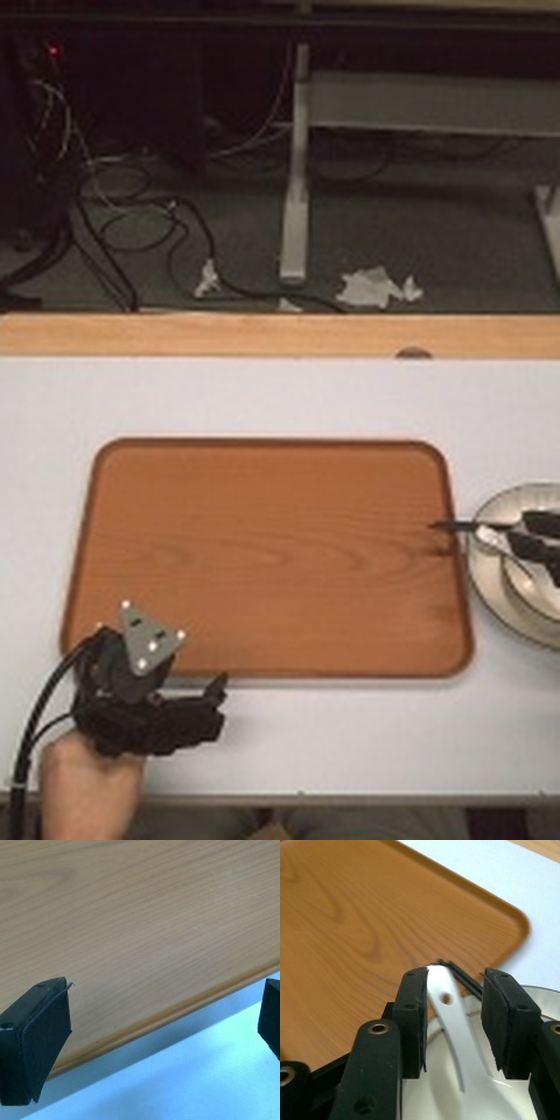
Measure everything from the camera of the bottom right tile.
The spot at pixel (410, 882) sits thirty-one centimetres from the camera.
From the look of it, the white spoon handle at (450, 1020) is thirteen centimetres from the camera.
Comparing the spot at pixel (346, 853) and the spot at pixel (521, 996), the more distant object is the spot at pixel (346, 853).
In this image, the depth of the spot at pixel (547, 891) is roughly thirty centimetres.
The spot at pixel (316, 863) is at a depth of thirty-four centimetres.
